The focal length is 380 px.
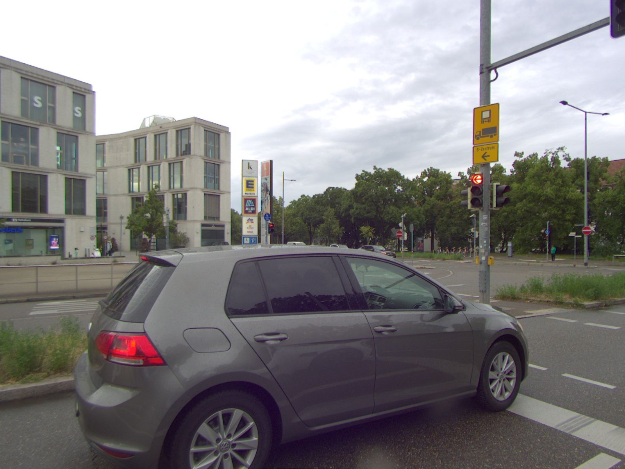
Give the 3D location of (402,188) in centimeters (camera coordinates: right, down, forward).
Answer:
(1421, -708, 6185)

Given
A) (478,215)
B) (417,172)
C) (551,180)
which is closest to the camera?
(551,180)

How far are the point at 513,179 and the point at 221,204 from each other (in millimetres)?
39530

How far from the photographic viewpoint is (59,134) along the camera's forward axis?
35112 millimetres

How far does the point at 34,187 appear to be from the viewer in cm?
3344

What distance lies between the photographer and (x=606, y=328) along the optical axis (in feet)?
23.1

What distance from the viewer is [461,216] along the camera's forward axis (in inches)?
2283

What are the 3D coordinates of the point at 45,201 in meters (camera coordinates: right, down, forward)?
(-24.30, -2.91, 33.99)

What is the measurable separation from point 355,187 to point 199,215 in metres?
25.4

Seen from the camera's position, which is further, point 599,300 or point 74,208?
point 74,208

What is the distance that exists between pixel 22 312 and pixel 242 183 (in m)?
31.0

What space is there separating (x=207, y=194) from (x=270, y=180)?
1399 cm

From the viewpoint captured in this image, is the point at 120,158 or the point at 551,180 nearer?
the point at 551,180

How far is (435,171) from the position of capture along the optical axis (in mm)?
73581

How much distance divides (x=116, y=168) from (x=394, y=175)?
1662 inches

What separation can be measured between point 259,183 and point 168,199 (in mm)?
16242

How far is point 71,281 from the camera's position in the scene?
14.7 meters

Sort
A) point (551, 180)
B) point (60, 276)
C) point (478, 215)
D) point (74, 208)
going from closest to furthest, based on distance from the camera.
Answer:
point (60, 276), point (74, 208), point (551, 180), point (478, 215)

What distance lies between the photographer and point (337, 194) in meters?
70.7

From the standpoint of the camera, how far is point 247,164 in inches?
1543

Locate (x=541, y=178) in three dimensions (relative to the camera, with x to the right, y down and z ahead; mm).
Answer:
(29477, -6942, 50853)

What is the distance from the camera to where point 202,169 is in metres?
49.1
